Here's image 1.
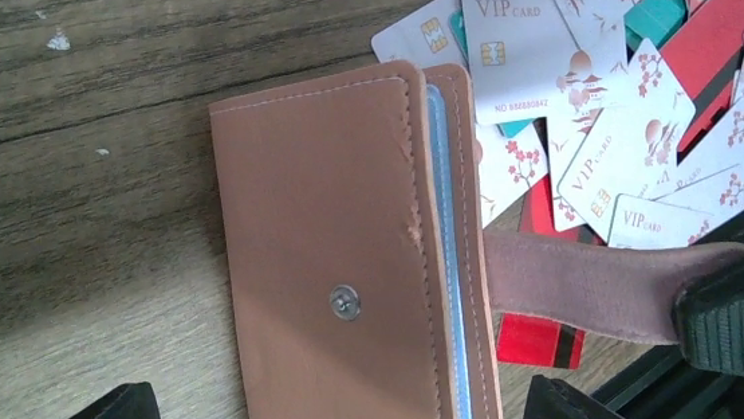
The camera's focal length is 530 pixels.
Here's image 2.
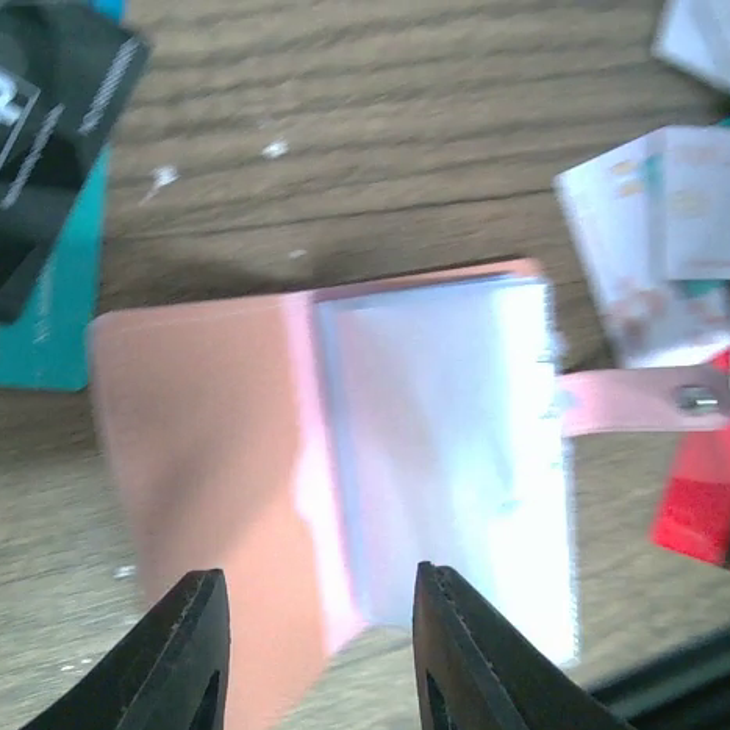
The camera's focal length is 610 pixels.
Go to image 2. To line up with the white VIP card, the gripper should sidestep right.
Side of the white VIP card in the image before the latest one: right.
